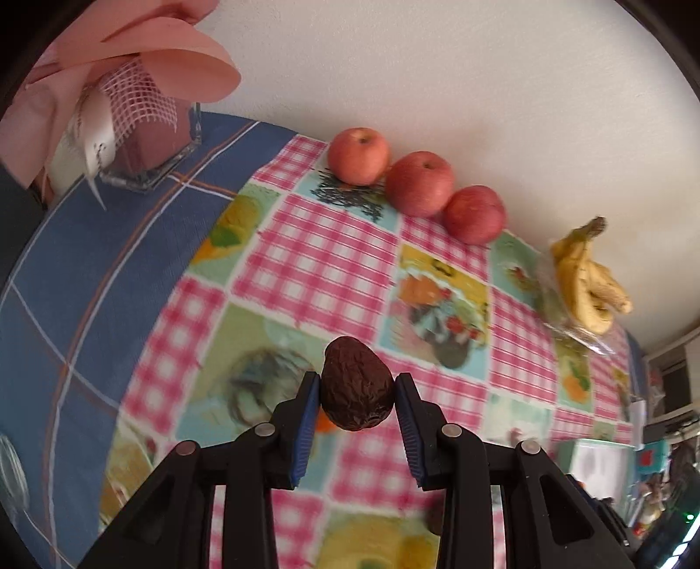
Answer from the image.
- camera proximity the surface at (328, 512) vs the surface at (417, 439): surface at (417, 439)
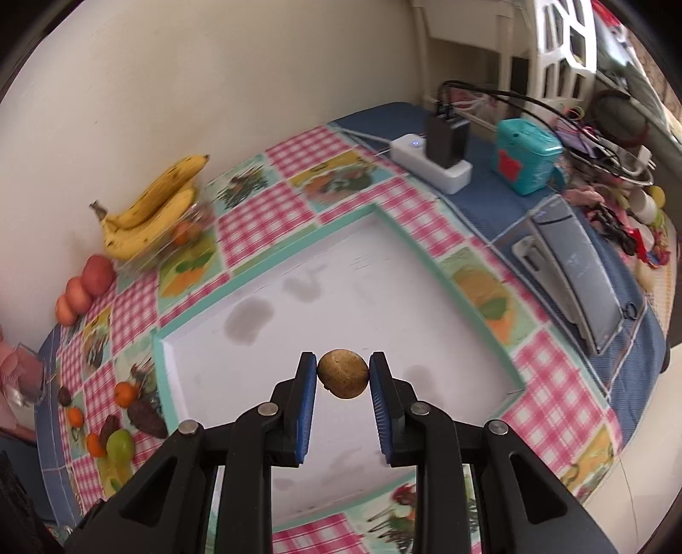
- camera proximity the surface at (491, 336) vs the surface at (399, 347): surface at (491, 336)
